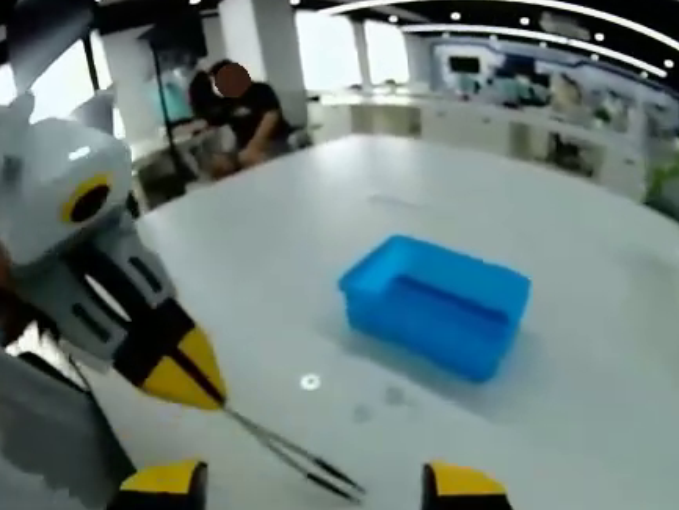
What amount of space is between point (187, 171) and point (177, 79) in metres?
0.706

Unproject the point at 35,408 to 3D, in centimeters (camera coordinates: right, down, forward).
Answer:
(-26.1, 12.1, 17.1)

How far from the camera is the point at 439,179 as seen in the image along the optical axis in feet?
2.434

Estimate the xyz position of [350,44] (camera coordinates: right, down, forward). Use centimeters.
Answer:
(24.1, -334.5, 449.9)

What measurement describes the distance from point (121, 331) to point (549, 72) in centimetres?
567.1

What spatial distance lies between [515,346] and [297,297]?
25.0cm

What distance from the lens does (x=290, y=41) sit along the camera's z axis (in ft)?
11.352

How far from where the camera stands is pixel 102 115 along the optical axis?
61.1 centimetres

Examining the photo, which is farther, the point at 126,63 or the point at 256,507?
the point at 126,63

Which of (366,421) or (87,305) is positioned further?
(366,421)

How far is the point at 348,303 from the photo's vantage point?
32.1cm

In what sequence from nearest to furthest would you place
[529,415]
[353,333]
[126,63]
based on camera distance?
[529,415] → [353,333] → [126,63]

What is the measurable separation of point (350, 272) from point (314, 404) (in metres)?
0.132

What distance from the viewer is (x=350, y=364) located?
11.48 inches

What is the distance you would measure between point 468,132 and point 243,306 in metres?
2.606

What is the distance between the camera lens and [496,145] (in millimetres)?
2352

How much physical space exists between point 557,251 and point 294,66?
405.1 cm

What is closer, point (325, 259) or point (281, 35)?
point (325, 259)

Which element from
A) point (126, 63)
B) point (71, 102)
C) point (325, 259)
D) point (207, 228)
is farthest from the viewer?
point (126, 63)

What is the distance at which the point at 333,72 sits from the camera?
441.6 cm

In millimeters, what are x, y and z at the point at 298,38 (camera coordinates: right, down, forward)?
(-439, -2771, 3544)

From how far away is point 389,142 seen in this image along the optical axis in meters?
1.112

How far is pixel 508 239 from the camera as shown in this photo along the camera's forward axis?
0.487 meters
